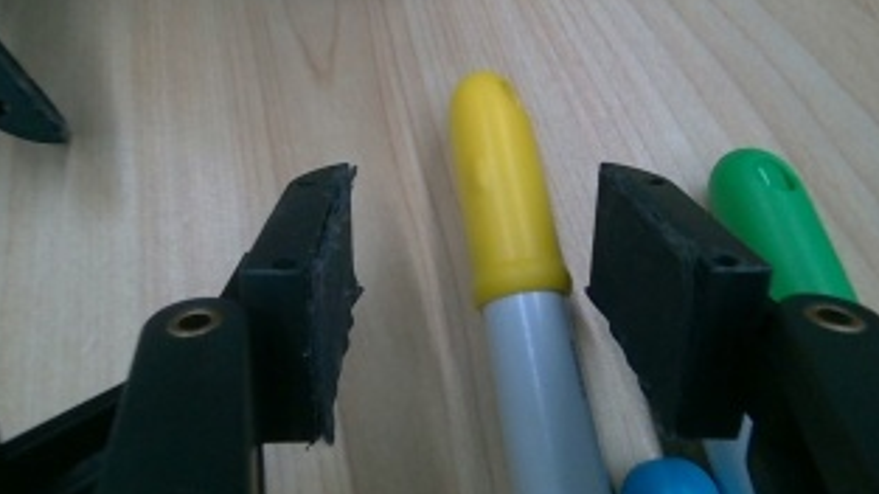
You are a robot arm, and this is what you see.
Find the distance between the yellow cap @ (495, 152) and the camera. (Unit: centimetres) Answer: 11.2 centimetres
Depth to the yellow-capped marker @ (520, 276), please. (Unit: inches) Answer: 4.0 inches
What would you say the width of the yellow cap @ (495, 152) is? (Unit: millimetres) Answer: 16 millimetres
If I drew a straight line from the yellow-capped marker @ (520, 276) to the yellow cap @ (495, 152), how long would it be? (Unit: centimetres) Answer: 2.4 centimetres
